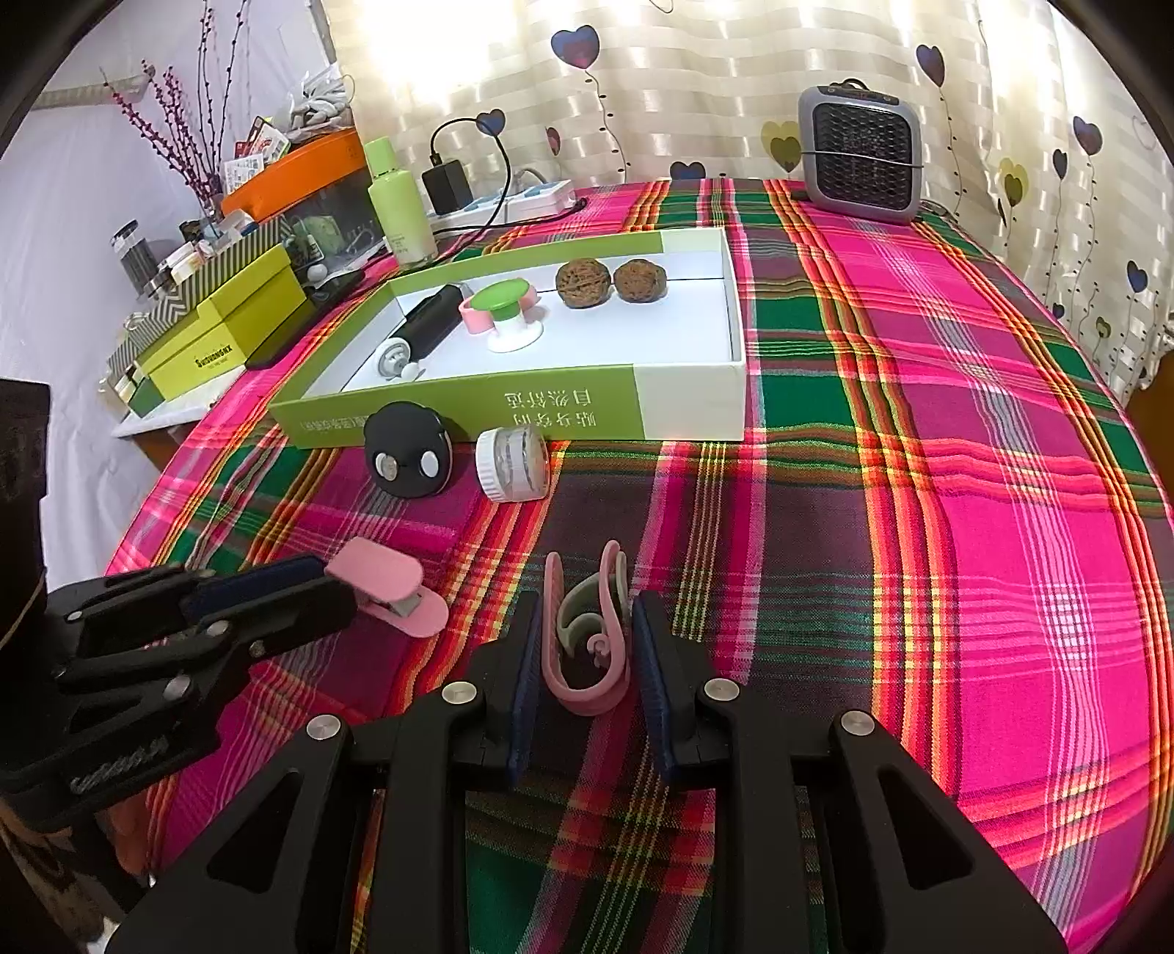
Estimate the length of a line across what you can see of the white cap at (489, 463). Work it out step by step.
Actual size: about 2.4 cm
Opposite edges: (487, 431), (492, 500)
Size in the image = sqrt((492 - 487)^2 + (500 - 431)^2) = 69 px
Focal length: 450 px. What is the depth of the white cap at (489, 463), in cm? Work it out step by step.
Depth = focal length * actual size / size in the image = 450 * 2.4 / 69 = 15.7 cm
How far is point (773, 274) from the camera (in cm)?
24.2
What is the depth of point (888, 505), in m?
0.13
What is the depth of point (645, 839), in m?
0.09
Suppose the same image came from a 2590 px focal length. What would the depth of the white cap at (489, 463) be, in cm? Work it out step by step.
Depth = focal length * actual size / size in the image = 2590 * 2.4 / 69 = 90.1 cm
